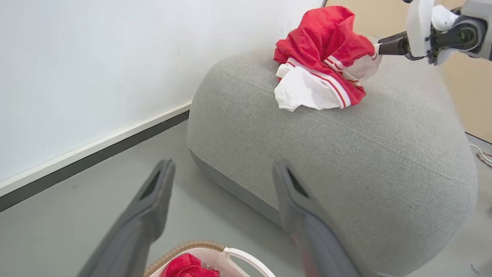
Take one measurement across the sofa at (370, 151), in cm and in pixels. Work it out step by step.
True size ≈ 51.2 cm
Edges: (209, 71), (475, 203)
Size in pixels = sqrt((475 - 209)^2 + (203 - 71)^2) = 297 px
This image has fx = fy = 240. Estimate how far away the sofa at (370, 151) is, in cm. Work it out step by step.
Distance = focal length * true size / size in pixels = 240 * 51.2 / 297 = 41.4 cm
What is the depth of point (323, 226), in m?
0.071
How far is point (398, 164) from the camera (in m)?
0.372
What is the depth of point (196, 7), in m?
0.673
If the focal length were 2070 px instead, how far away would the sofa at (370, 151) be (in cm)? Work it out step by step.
Distance = focal length * true size / size in pixels = 2070 * 51.2 / 297 = 356.8 cm
